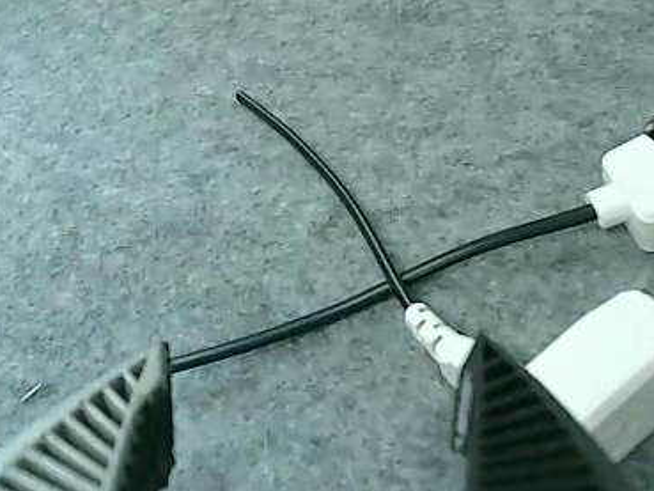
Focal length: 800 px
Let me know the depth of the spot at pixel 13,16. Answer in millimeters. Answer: 396
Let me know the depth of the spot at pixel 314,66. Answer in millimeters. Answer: 312
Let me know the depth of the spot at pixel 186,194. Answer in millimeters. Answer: 289
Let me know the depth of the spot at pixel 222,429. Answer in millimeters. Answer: 230
